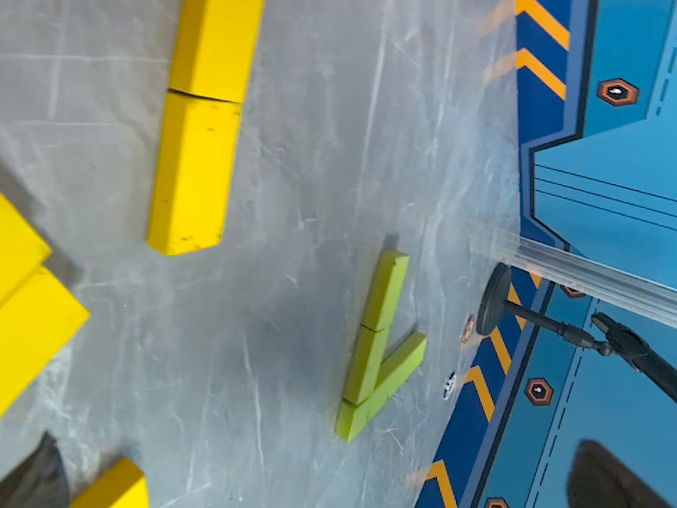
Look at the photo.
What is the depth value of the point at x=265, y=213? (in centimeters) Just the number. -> 27.5
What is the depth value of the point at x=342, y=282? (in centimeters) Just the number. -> 38.2
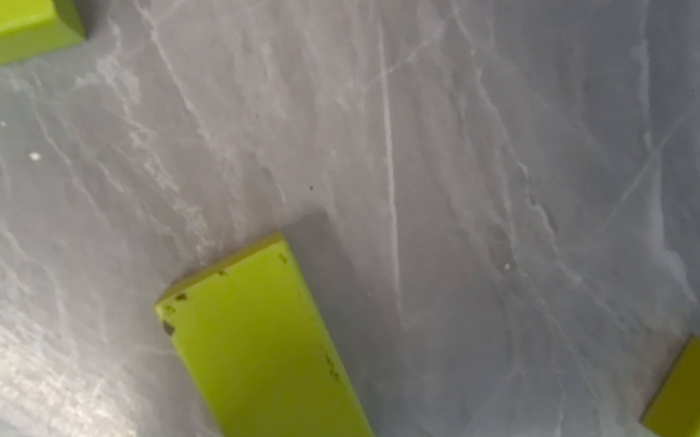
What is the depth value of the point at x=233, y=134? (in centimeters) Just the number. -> 9.9
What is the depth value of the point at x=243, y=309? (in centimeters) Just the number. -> 8.9
